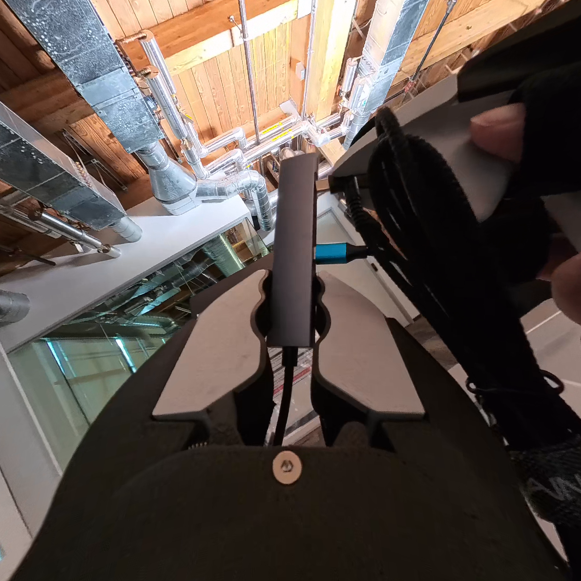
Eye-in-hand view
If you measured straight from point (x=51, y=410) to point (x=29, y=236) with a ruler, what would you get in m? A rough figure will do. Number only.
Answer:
1.9
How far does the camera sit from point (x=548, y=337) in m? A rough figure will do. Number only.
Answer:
0.4
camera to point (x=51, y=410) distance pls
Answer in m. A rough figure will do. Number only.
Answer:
2.7
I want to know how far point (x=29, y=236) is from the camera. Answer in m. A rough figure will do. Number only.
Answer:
2.9
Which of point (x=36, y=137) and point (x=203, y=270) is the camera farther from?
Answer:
point (x=203, y=270)
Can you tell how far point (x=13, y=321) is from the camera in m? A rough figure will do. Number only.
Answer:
2.7
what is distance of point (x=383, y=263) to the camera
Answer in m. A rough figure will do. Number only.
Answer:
0.1
